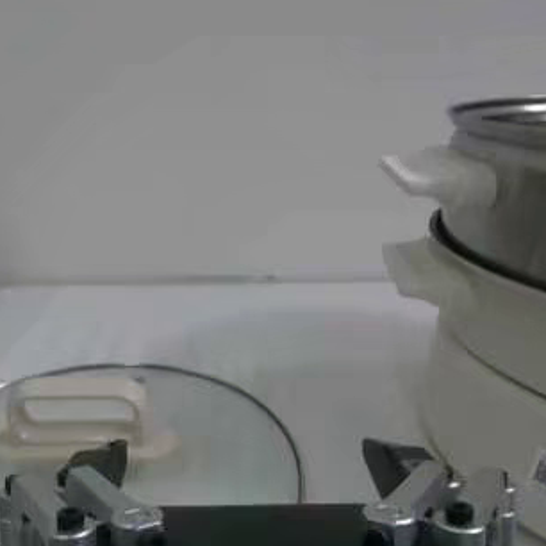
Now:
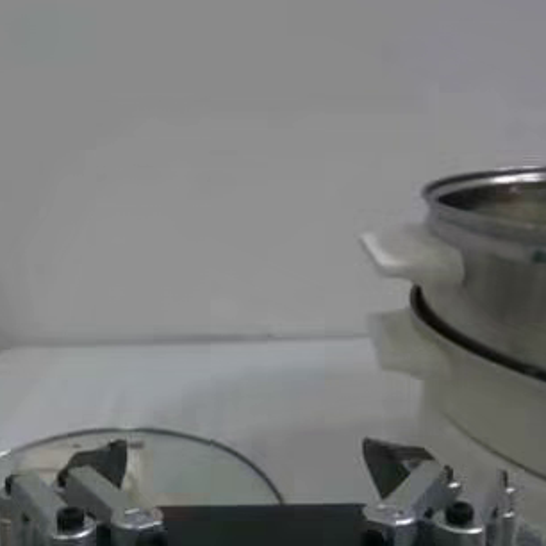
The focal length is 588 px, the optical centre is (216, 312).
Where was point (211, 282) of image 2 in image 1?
[214, 220]
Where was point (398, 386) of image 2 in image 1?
[405, 328]
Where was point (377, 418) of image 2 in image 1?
[383, 358]
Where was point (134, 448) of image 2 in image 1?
[137, 384]
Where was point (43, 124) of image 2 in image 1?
[40, 45]
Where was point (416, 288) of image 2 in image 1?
[438, 216]
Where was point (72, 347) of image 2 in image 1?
[69, 285]
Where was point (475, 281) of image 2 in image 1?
[507, 198]
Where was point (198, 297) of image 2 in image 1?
[200, 235]
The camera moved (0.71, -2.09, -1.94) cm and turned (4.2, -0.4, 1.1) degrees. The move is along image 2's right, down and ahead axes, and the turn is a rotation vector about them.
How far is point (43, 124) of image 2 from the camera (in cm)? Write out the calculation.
In image 1: (40, 45)
Lens distortion: small
Corrected for the turn = (40, 45) rotated by (-4.2, 0.4, -1.1) degrees = (45, 99)
Disparity in y = 99 - 124 = -25 px
Pixels from centre = 99 - 312 = -213 px
Depth = (focal length * move down - pixels from centre * move ahead) / disparity = (588 * (-2.09) - (-213) * (-1.94)) / (-25) = (-1228.92 - 413.22) / (-25) = -1642.14 / (-25) = 65.7 cm
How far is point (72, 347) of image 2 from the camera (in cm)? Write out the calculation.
In image 1: (69, 285)
Lens distortion: small
Corrected for the turn = (69, 285) rotated by (-4.2, 0.4, -1.1) degrees = (73, 331)
Disparity in y = 331 - 347 = -16 px
Pixels from centre = 331 - 312 = 19 px
Depth = (focal length * move down - pixels from centre * move ahead) / disparity = (588 * (-2.09) - 19 * (-1.94)) / (-16) = (-1228.92 - (-36.86)) / (-16) = -1192.06 / (-16) = 74.5 cm
